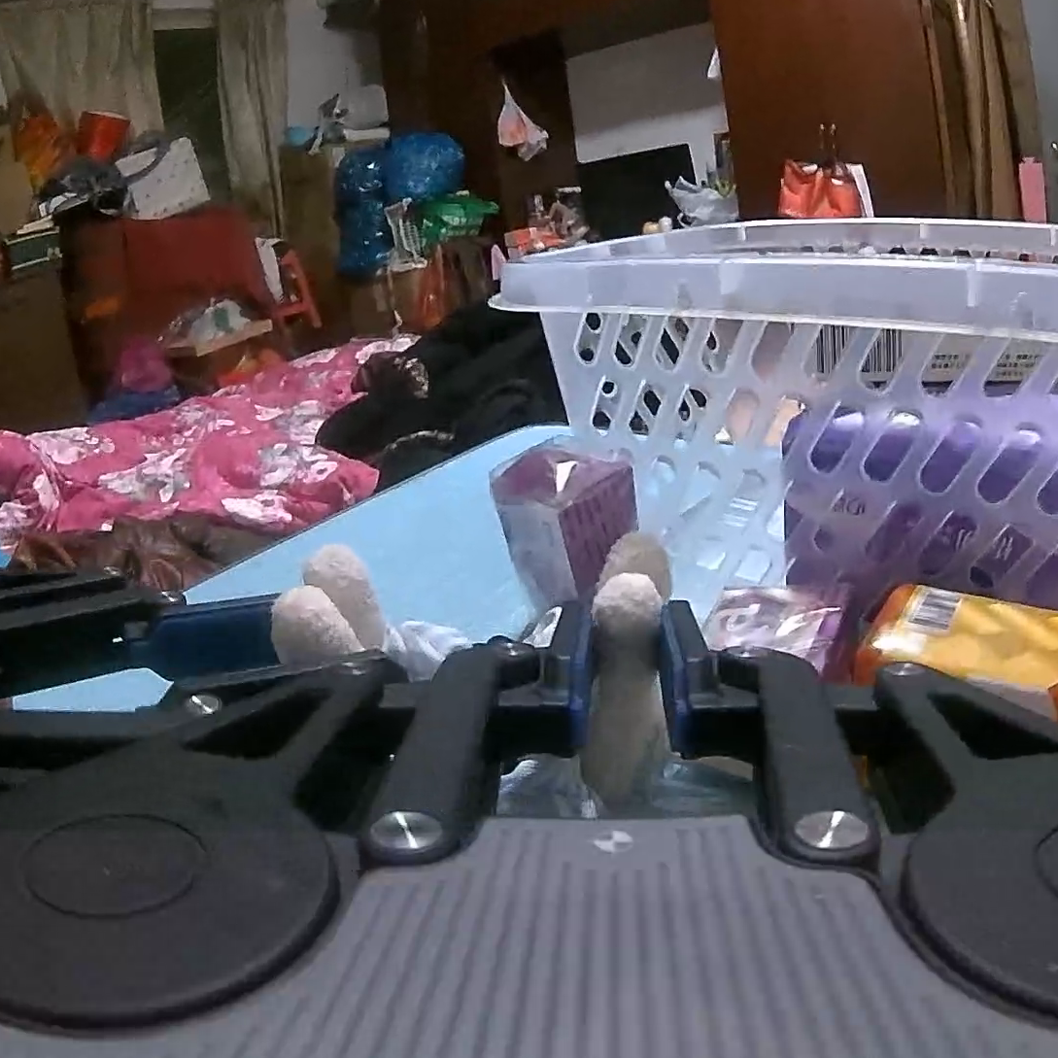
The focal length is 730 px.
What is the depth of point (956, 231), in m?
0.30
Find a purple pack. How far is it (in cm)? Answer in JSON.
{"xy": [983, 497], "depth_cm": 17.3}
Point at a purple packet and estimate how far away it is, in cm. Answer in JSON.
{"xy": [769, 624], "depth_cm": 20.4}
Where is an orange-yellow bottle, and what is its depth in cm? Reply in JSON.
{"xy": [1012, 663], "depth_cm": 14.1}
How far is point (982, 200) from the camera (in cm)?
228.4
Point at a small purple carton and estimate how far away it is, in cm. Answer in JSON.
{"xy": [570, 522], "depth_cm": 23.6}
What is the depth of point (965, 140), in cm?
221.2
